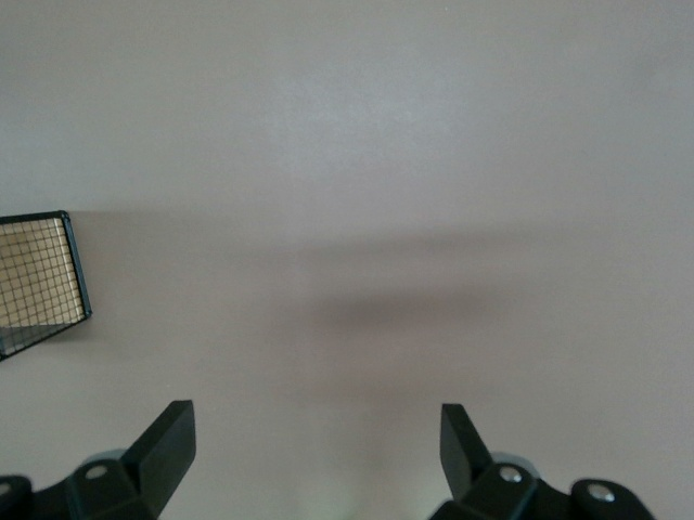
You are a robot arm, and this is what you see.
* **the surface at (33, 108)–the surface at (200, 458) distance (inches):** 21.9
* **the surface at (537, 362) distance to camera (inches):** 22.8
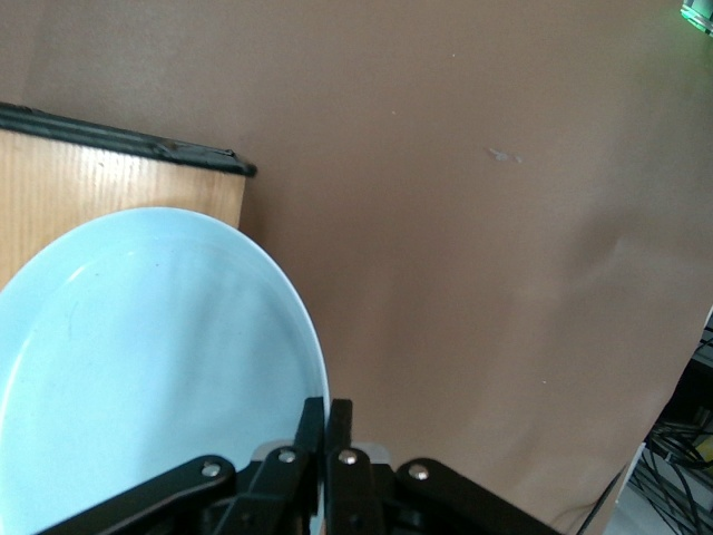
* **the surface at (607, 304)–the surface at (583, 116) distance (inches):** 9.2
* **the surface at (179, 503) distance to camera (inches):** 3.9
